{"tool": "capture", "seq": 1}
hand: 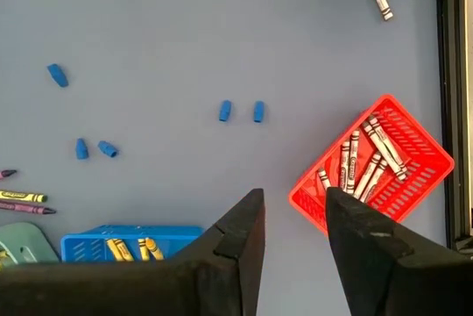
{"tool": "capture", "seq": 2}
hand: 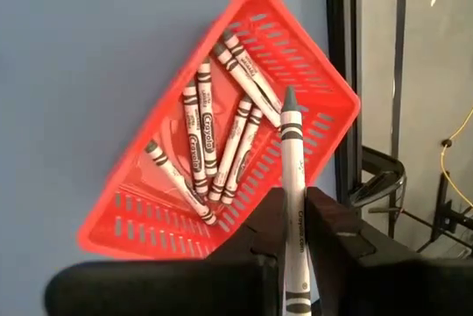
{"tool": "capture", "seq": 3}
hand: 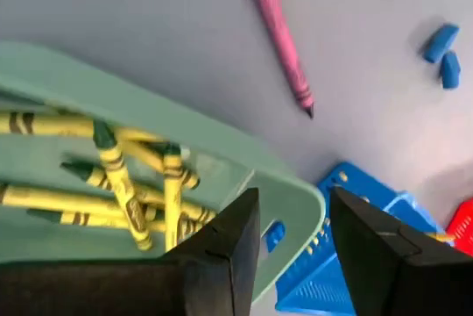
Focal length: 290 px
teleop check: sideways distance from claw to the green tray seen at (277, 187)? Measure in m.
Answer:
0.005 left
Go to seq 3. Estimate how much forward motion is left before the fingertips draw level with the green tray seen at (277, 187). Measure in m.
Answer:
0.046
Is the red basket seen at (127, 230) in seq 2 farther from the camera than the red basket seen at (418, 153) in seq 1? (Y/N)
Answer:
N
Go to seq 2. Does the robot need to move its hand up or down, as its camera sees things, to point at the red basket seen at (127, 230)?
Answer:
down
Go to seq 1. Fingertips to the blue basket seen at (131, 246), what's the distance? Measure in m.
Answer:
0.320
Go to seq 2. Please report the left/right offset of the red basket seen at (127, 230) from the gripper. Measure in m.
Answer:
0.088 left
